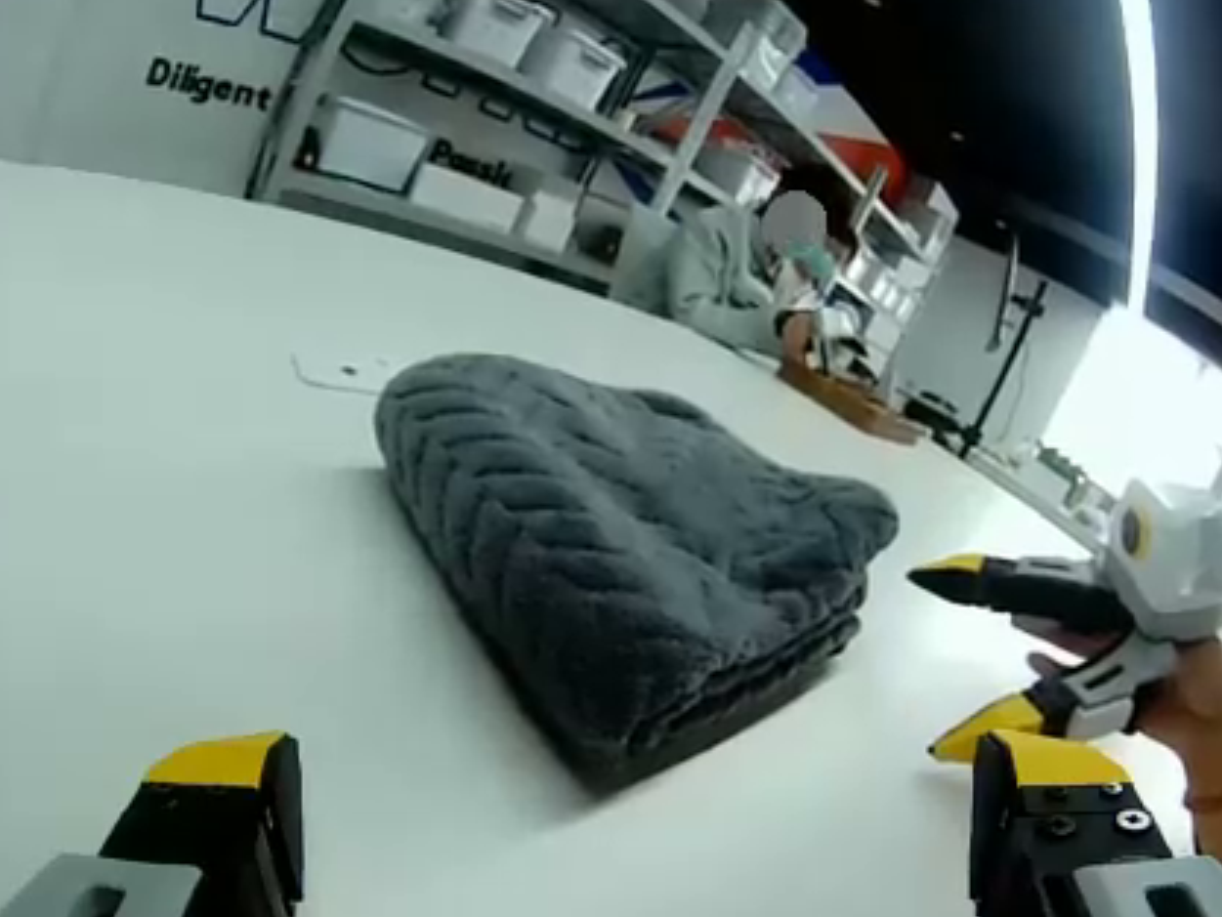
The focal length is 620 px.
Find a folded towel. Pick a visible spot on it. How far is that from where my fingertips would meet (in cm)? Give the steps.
Where the fingertips would meet: at (618, 710), depth: about 12.4 cm
Folded towel: at (631, 549), depth: about 19.3 cm
Forward = object depth - fingertip depth = 19.3 - 12.4 = 6.9 cm
Right of the fingertips: about 0.3 cm
Down from the fingertips: about -2.6 cm
Total distance = sqrt(forward^2 + right^2 + down^2) = sqrt(6.9^2 + 0.3^2 + (-2.6)^2) = 7.4 cm
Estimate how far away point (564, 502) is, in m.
0.195
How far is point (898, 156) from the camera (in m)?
4.547
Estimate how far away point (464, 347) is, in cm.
48.6
